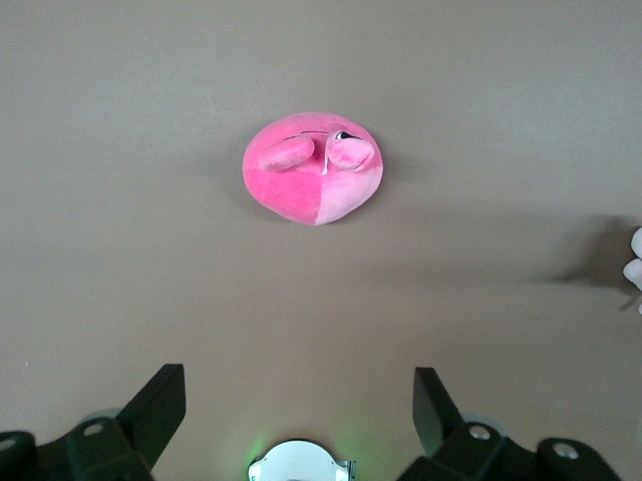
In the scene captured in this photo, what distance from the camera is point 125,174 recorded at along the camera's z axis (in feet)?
1.985

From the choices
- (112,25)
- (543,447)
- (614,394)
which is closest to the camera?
(543,447)

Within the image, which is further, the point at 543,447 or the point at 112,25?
the point at 112,25

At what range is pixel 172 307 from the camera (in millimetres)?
656

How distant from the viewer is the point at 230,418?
0.705 metres

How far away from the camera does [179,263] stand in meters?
0.637

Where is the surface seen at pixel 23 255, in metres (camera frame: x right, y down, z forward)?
(-0.500, 0.017, 0.642)

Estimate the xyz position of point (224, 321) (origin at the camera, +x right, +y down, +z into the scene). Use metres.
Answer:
(-0.169, 0.130, 0.660)

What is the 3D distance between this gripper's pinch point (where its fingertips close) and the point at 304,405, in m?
0.577

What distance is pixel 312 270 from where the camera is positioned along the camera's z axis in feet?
2.080

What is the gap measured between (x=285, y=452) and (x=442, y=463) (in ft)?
2.279

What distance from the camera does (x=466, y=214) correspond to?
0.608 m

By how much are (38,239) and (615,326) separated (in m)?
0.969

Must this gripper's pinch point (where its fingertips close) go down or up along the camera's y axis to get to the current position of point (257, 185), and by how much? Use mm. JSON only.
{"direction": "up", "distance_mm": 140}

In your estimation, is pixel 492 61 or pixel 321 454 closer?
pixel 492 61

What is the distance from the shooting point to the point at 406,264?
0.628 metres

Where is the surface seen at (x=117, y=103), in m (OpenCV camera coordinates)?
(-0.310, -0.213, 0.580)

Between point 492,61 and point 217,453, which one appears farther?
point 217,453

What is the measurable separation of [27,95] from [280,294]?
0.488m

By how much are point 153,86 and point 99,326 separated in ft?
1.352

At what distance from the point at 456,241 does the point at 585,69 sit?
304 millimetres

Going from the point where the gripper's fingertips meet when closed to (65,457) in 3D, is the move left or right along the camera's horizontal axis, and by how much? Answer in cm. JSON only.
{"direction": "left", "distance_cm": 5.7}

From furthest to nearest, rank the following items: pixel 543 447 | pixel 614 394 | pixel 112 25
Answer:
pixel 614 394, pixel 112 25, pixel 543 447

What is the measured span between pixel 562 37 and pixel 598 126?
5.52 inches

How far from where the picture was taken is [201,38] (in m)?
0.556

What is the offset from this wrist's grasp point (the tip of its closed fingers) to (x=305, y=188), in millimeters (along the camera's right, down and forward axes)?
(-12, -130, 304)

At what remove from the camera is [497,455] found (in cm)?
9.7
